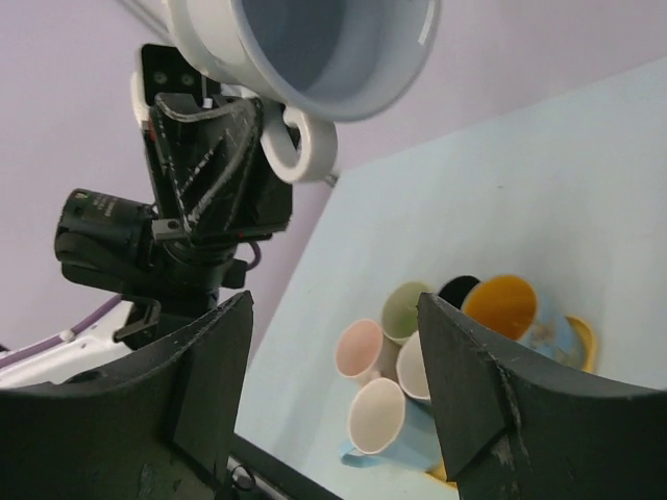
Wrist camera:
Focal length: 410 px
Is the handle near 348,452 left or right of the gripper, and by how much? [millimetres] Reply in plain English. Seen from the wrist camera, the handle near 348,452 is offset from the fingertips by 13 mm right.
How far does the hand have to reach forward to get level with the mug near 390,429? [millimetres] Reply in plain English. The axial distance from the jaws to the mug near 390,429 is 51 mm.
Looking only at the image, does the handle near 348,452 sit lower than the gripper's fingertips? Yes.
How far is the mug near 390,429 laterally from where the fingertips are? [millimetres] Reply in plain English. Lining my fingers up with the mug near 390,429 takes a sideways move of 59 mm right.
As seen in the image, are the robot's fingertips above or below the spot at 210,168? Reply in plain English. In the image, the robot's fingertips are below the spot at 210,168.
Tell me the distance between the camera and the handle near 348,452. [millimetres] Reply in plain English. From where the picture was taken, the handle near 348,452 is about 466 mm away.
